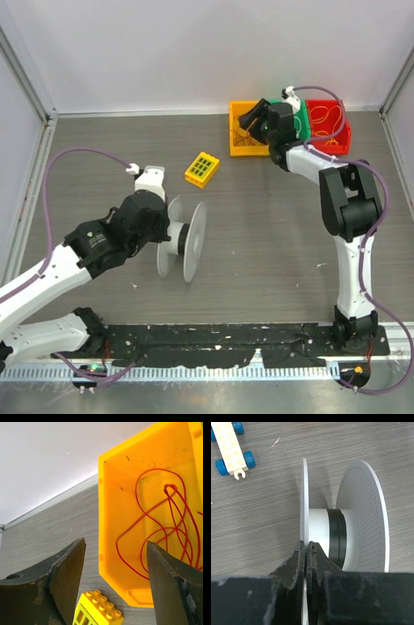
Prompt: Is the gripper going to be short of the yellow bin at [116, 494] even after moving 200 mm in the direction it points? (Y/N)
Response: N.

